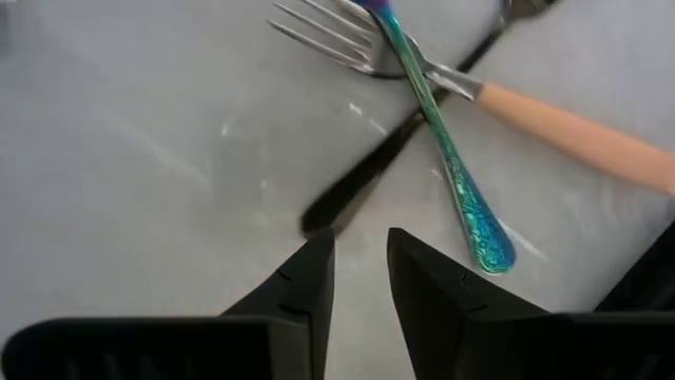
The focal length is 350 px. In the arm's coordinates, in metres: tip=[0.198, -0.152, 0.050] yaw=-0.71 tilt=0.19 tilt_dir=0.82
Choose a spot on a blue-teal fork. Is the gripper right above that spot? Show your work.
Blue-teal fork: at (448, 168)
Spot straight below the gripper: (357, 205)
Offset right in the picture ~ 0.045 m
Offset up in the picture ~ 0.017 m
Picture right, in the arm's axes = (cos(yaw), sin(yaw)) = (cos(-0.71), sin(-0.71)) = (0.758, -0.652)
Picture up, in the arm's axes = (-sin(yaw), cos(yaw)) = (0.652, 0.758)
Move = offset right * picture right + offset up * picture up = 0.045 * (0.758, -0.652) + 0.017 * (0.652, 0.758) = (0.045, -0.016) m
Goal = tip + move = (0.198, -0.152) + (0.045, -0.016) = (0.243, -0.168) m
Distance to move = sqrt(0.045**2 + (-0.016)**2) = 0.048 m
Lined up (within 0.02 m)? 0.048 >= 0.02, so no
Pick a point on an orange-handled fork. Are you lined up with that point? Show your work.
Orange-handled fork: at (575, 134)
Spot straight below the gripper: (357, 205)
Offset right in the picture ~ 0.104 m
Offset up in the picture ~ 0.034 m
Picture right, in the arm's axes = (cos(yaw), sin(yaw)) = (cos(-0.71), sin(-0.71)) = (0.758, -0.652)
Picture up, in the arm's axes = (-sin(yaw), cos(yaw)) = (0.652, 0.758)
Move = offset right * picture right + offset up * picture up = 0.104 * (0.758, -0.652) + 0.034 * (0.652, 0.758) = (0.101, -0.042) m
Goal = tip + move = (0.198, -0.152) + (0.101, -0.042) = (0.299, -0.194) m
Distance to move = sqrt(0.101**2 + (-0.042)**2) = 0.109 m
Lined up (within 0.02 m)? 0.109 >= 0.02, so no
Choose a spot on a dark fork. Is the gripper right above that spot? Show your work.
Dark fork: at (368, 181)
Spot straight below the gripper: (357, 205)
Offset right in the picture ~ 0.006 m
Offset up in the picture ~ 0.012 m
Picture right, in the arm's axes = (cos(yaw), sin(yaw)) = (cos(-0.71), sin(-0.71)) = (0.758, -0.652)
Picture up, in the arm's axes = (-sin(yaw), cos(yaw)) = (0.652, 0.758)
Move = offset right * picture right + offset up * picture up = 0.006 * (0.758, -0.652) + 0.012 * (0.652, 0.758) = (0.012, 0.005) m
Goal = tip + move = (0.198, -0.152) + (0.012, 0.005) = (0.210, -0.147) m
Distance to move = sqrt(0.012**2 + 0.005**2) = 0.013 m
Lined up (within 0.02 m)? 0.013 < 0.02, so yes
